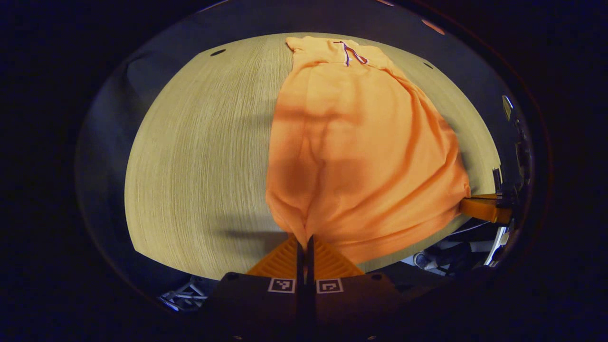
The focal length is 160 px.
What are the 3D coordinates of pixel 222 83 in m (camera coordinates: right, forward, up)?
(-0.147, 0.200, 0.183)

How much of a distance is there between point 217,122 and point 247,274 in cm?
20.6

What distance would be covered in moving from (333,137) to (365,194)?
0.081 m

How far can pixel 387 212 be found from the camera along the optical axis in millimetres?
148

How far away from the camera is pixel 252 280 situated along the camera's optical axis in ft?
0.202

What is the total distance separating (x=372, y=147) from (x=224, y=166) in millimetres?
179

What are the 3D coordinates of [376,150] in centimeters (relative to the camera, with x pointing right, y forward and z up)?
(8.9, 16.8, 3.1)

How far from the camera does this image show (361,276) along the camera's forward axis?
0.066 meters

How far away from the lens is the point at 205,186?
0.511 ft

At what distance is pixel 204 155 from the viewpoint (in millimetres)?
165

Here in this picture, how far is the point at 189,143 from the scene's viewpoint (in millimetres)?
168

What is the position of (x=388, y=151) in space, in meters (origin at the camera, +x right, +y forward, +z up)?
(0.107, 0.169, 0.031)

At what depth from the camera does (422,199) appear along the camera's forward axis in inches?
6.03

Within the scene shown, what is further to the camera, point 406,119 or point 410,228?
point 406,119

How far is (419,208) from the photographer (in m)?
0.151

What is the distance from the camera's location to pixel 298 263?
0.092 m

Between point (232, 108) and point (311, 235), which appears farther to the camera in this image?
point (232, 108)

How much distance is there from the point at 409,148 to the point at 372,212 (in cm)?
11.6

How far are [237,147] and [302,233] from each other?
0.133 m

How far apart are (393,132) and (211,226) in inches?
10.68
